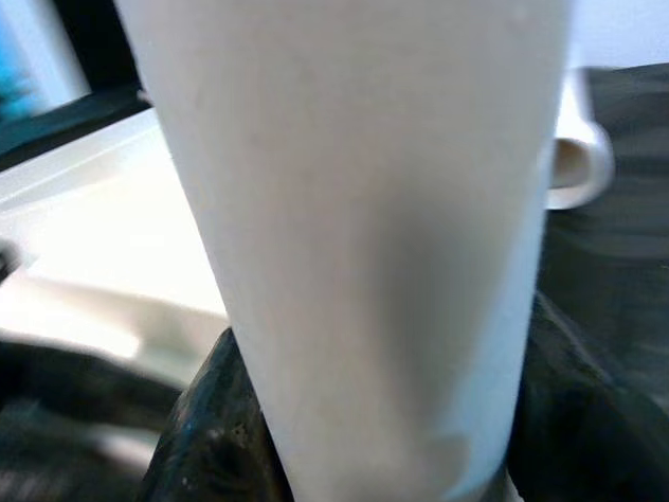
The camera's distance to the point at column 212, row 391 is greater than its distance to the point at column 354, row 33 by 2.3cm.
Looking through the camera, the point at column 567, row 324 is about 6.5cm away.
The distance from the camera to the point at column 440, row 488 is 5.8cm.
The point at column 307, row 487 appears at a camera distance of 6.1cm.
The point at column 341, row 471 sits 5.7cm from the camera.
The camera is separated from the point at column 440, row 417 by 5.3cm.
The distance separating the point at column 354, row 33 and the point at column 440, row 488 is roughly 5.6cm.
